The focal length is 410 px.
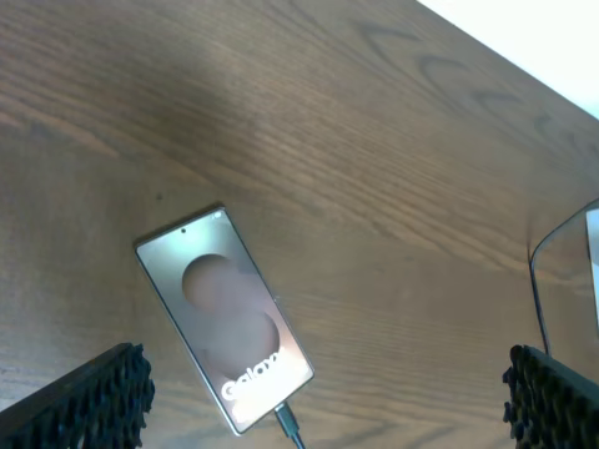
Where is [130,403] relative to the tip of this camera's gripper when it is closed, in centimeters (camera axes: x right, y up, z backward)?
(-4.7, -0.7, -0.1)

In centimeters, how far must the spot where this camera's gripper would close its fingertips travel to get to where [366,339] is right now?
30.1

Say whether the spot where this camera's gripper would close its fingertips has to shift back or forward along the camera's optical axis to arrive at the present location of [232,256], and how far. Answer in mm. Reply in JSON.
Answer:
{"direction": "forward", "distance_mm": 240}

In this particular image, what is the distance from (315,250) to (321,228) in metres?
0.022

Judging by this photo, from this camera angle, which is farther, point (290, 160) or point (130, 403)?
point (290, 160)

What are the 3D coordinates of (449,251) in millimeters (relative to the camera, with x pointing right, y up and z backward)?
(175, -31, -458)

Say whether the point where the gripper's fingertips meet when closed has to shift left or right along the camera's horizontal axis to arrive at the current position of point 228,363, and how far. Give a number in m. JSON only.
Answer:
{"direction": "left", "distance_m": 0.061}

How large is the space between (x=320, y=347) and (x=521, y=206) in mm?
368

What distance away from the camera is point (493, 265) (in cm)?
48.5

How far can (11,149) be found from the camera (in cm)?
29.6

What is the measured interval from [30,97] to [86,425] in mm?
305

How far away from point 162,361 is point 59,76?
227 mm

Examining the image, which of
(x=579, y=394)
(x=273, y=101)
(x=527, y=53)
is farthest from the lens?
(x=527, y=53)

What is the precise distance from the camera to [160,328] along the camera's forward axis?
0.308 meters

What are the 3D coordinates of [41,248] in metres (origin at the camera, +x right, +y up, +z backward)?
(-0.173, -0.016, -0.290)

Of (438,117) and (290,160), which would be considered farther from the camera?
(438,117)

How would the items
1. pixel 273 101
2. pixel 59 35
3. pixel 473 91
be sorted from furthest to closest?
1. pixel 473 91
2. pixel 273 101
3. pixel 59 35

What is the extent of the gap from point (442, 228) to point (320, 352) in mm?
210

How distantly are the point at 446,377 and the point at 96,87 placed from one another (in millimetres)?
417

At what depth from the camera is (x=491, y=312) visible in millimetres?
462

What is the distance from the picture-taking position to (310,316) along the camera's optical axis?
0.362 m

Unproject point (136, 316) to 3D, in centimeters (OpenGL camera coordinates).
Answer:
(-11.6, -6.6, -30.3)

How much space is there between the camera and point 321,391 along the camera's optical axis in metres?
0.350

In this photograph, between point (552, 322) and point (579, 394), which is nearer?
point (579, 394)

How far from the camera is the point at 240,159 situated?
1.213 feet

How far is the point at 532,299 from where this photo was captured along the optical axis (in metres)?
0.502

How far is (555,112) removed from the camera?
2.127 feet
